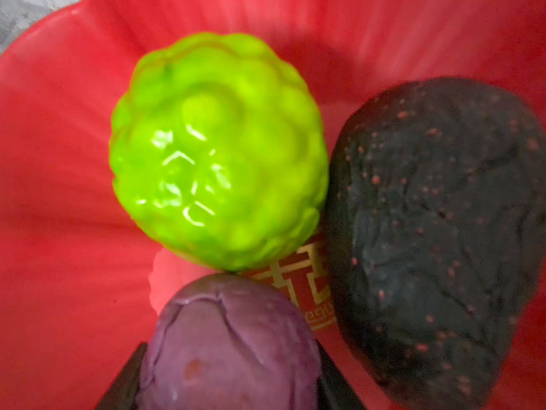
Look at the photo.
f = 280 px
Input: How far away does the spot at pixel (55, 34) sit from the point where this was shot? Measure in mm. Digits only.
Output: 89
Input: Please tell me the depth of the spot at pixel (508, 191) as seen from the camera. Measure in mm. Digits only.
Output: 74
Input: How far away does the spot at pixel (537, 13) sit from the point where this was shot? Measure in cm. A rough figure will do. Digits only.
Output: 10
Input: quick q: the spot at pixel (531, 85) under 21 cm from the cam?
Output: Yep.
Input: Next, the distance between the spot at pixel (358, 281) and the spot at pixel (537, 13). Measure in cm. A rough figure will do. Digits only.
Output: 9
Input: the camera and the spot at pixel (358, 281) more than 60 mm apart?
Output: Yep.
